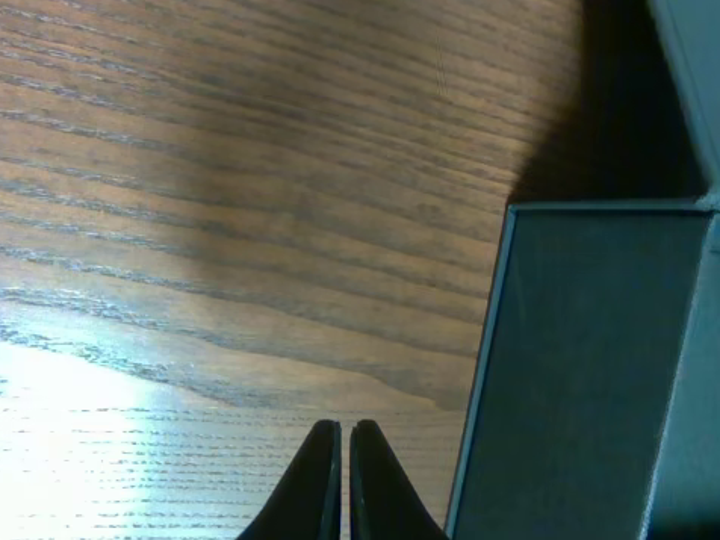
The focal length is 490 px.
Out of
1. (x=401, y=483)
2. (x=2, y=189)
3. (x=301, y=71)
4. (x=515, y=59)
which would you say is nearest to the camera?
(x=401, y=483)

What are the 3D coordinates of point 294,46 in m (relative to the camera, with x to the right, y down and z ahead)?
(-0.022, -0.075, 0.163)

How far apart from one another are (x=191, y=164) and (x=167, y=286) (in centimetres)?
4.1

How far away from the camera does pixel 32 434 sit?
0.152 meters

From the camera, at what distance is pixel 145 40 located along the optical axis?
0.486 feet

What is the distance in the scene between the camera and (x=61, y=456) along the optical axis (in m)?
0.156

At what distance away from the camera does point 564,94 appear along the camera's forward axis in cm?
20.1

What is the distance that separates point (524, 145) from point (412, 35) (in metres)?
0.062

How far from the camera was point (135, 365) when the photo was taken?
0.160 metres

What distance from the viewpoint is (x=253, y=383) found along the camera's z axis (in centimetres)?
17.4

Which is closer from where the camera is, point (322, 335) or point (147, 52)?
point (147, 52)

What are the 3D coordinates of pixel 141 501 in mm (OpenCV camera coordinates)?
(-76, 80, 167)

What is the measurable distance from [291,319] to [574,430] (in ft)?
0.338

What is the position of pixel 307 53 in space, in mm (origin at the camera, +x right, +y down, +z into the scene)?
(-18, -73, 165)

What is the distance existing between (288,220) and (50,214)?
0.074 metres

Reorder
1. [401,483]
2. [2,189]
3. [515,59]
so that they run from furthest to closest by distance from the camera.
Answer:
1. [515,59]
2. [2,189]
3. [401,483]

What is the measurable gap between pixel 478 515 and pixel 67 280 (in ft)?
0.586

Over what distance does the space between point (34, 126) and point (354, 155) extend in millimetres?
101

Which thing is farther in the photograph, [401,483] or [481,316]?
[481,316]

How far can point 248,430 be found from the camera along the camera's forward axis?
0.176 meters

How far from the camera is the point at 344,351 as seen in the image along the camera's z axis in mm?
184

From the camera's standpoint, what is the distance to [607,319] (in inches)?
6.22
